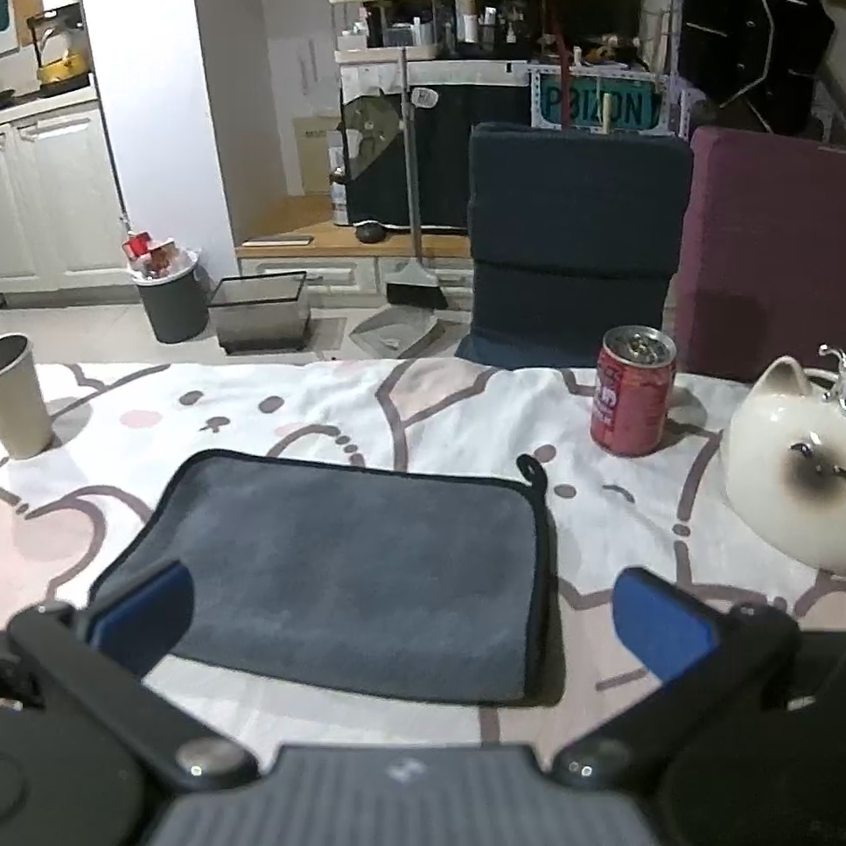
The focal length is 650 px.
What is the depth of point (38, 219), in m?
2.24
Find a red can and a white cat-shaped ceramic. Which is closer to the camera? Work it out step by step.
Red can: pixel (634, 357), depth ≈ 47.3 cm
White cat-shaped ceramic: pixel (829, 483), depth ≈ 36.9 cm
Depths: 36.9 < 47.3
Closer: white cat-shaped ceramic
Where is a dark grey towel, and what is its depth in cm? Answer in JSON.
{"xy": [372, 582], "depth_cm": 41.9}
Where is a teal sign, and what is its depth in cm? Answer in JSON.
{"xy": [634, 96], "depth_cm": 165.8}
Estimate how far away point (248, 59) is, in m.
2.06
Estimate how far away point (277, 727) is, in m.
0.35
